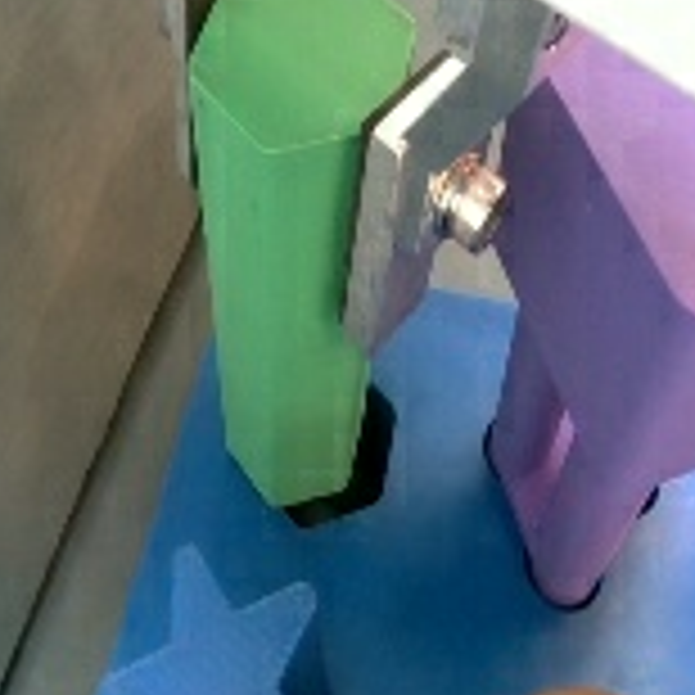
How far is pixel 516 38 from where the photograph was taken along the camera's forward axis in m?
0.10

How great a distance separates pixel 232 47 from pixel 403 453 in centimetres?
10.6

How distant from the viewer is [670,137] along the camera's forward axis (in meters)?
0.11

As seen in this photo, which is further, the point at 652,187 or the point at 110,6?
the point at 110,6

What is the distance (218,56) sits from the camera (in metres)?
0.13

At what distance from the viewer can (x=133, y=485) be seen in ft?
0.84

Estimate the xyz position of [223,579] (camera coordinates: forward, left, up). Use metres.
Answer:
(0.189, 0.034, -0.048)

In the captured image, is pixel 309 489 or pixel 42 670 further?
pixel 42 670

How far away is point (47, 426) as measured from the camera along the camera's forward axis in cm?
24.2

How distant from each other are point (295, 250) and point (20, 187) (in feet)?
0.52

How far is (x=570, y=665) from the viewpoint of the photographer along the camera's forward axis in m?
0.18

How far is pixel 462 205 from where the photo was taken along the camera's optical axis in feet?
0.40

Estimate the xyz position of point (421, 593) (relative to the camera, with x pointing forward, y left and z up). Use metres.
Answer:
(0.187, -0.019, -0.048)

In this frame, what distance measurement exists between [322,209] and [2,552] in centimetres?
16.3

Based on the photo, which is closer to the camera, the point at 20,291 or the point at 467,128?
the point at 467,128

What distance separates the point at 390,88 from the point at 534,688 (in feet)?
0.38

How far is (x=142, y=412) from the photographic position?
0.27 meters

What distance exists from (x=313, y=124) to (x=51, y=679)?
179 mm

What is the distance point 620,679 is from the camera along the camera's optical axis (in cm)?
17.8

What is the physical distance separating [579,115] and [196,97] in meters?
0.07

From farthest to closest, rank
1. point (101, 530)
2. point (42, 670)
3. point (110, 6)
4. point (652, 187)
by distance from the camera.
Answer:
point (110, 6) → point (101, 530) → point (42, 670) → point (652, 187)

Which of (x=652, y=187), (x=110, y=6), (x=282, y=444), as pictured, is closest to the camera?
(x=652, y=187)

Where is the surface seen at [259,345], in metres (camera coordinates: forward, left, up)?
(0.155, 0.020, 0.000)
